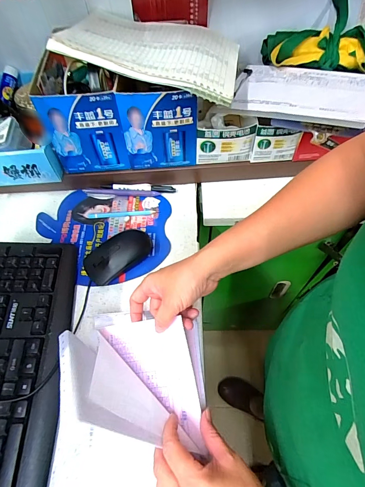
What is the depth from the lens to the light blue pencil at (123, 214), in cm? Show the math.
Edges: (84, 217), (155, 212)
Physical span parallel to the image plane ~ 12.7 cm
Span in pixels = sqrt((155 - 84)**2 + (217 - 212)**2) = 71 px
Focal length ~ 290 px
Distance = focal length * physical span / span in pixels = 290 * 12.7 / 71 = 51.9 cm
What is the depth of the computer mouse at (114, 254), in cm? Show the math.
Edges: (87, 276), (148, 235)
Physical span parallel to the image plane ~ 11.7 cm
Span in pixels = sqrt((148 - 87)**2 + (276 - 235)**2) = 73 px
Distance = focal length * physical span / span in pixels = 290 * 11.7 / 73 = 46.5 cm
